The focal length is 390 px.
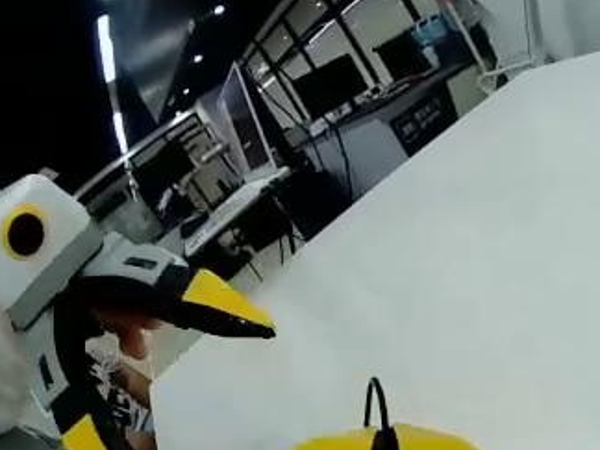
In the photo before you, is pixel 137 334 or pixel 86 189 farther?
pixel 86 189

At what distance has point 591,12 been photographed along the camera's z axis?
2.535 ft

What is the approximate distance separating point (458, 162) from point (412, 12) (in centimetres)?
344.8

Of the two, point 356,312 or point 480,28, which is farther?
point 480,28

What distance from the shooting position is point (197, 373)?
1.603 feet

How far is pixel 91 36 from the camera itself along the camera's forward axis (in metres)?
3.039

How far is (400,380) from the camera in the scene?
261 mm

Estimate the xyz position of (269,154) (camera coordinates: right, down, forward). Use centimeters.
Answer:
(-6.4, -14.2, 78.8)

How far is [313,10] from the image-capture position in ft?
14.092

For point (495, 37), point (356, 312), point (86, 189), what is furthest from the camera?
point (86, 189)

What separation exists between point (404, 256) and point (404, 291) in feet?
0.228

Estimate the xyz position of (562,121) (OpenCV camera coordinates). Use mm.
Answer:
(384, -163, 478)

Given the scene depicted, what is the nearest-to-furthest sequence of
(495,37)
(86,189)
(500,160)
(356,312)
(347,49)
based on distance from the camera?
(356,312) < (500,160) < (495,37) < (347,49) < (86,189)

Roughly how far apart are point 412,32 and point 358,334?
2.861 metres

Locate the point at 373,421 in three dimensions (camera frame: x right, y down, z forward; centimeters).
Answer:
(4.6, 13.4, 24.2)

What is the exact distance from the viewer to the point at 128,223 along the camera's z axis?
518.7cm

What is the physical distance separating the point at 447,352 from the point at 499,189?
0.250 m

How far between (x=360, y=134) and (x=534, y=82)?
1.544 meters

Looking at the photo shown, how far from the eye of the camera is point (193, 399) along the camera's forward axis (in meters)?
0.435

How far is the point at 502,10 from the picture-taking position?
6.241ft

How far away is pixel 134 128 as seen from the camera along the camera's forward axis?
5116 mm

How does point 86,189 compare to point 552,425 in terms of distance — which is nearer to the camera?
point 552,425

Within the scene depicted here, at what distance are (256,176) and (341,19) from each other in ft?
12.691
